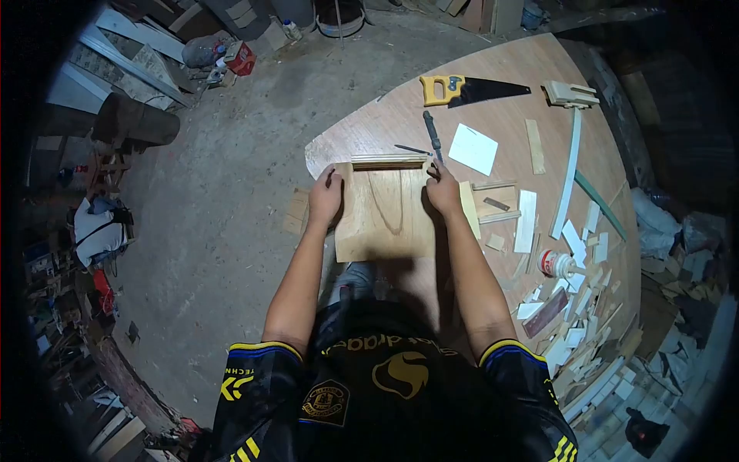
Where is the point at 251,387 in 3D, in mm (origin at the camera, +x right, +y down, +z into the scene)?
(-169, 191, 226)

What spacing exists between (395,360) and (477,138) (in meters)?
0.608

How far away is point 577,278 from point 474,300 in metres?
0.708

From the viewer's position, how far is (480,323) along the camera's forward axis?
0.358 meters

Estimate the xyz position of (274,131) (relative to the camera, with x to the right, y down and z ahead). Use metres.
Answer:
(-0.679, -0.676, 1.271)

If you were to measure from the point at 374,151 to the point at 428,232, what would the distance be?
0.850 feet

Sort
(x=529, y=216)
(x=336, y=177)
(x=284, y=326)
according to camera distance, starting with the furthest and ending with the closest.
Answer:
(x=529, y=216)
(x=336, y=177)
(x=284, y=326)

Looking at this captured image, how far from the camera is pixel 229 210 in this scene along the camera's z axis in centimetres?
133.6

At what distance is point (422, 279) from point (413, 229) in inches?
5.65

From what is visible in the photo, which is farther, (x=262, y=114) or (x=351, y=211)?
(x=262, y=114)

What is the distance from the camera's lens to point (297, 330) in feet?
1.128

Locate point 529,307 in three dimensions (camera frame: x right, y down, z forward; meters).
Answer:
(0.525, 0.246, 0.704)

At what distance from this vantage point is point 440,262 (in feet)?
2.149

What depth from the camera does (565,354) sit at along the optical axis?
747mm

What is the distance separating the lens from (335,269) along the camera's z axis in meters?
1.405

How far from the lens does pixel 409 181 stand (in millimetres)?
609

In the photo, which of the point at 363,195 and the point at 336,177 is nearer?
the point at 336,177

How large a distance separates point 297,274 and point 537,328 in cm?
84.4

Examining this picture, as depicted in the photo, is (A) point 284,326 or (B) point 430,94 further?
(B) point 430,94

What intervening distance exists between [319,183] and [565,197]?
2.612 feet

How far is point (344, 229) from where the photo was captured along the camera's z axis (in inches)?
24.24

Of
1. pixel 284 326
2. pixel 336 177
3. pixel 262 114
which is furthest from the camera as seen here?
pixel 262 114

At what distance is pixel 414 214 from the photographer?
62.4 cm
